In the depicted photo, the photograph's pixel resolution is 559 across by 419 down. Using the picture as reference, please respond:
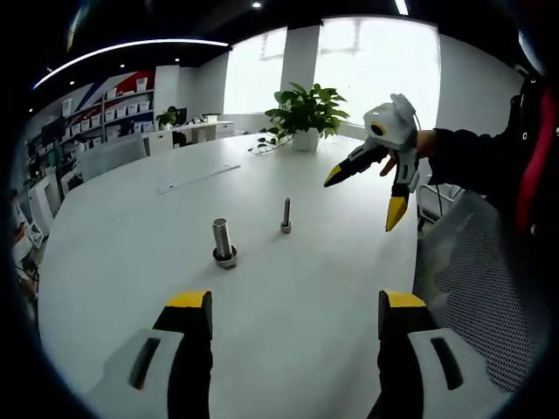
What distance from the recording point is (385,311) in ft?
0.262

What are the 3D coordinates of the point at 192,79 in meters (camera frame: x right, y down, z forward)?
(-2.926, -4.003, 3.860)

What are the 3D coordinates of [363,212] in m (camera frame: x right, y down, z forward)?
(0.170, -0.003, 0.406)

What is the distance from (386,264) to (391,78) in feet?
9.042

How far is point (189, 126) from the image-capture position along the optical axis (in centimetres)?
263.3

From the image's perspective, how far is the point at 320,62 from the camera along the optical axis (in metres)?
2.196

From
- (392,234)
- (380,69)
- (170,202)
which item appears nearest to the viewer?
(392,234)

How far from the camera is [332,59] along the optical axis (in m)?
2.083

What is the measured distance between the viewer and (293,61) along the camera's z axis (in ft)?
7.915

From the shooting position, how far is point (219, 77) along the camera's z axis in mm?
3477

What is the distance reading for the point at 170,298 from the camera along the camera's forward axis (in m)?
0.176

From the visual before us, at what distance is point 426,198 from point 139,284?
1.537m

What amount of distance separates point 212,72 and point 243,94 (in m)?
1.539

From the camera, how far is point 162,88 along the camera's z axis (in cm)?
321.2

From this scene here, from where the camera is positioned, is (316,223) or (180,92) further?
(180,92)

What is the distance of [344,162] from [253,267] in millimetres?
232

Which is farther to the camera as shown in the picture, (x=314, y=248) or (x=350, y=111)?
(x=350, y=111)

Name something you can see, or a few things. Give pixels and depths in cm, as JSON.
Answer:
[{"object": "small bolt", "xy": [285, 215], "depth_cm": 30.6}, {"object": "leafy plant", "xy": [308, 112], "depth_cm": 75.9}, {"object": "large bolt", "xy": [224, 243], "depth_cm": 22.2}]
